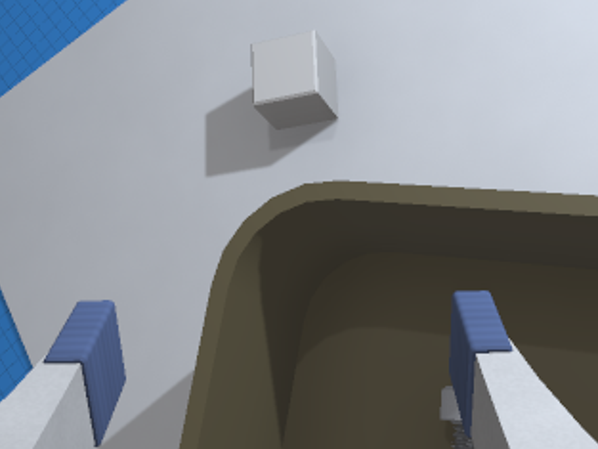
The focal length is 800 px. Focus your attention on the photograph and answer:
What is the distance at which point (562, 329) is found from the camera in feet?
1.09

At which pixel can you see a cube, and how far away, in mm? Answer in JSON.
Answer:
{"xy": [295, 81], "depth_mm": 376}

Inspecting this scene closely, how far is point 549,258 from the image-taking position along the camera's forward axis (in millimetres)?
329

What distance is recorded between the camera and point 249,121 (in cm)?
41.8

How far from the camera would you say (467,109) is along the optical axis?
37.7cm

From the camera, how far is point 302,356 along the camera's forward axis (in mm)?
370

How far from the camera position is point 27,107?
473 millimetres

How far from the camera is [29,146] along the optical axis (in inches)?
18.31
